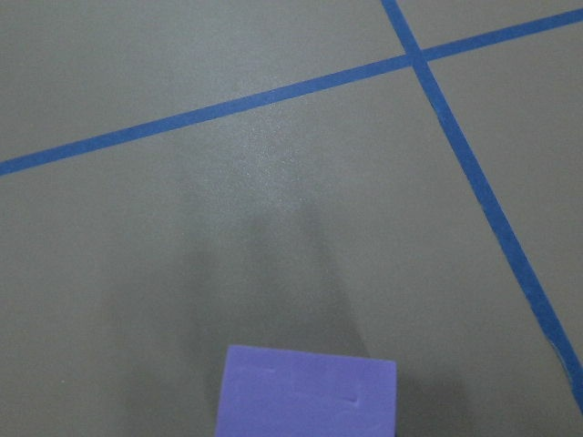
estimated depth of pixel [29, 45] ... 30 cm.
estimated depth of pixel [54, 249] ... 24 cm.
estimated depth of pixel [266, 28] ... 29 cm.
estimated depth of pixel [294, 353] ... 15 cm.
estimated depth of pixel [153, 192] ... 25 cm.
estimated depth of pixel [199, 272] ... 23 cm.
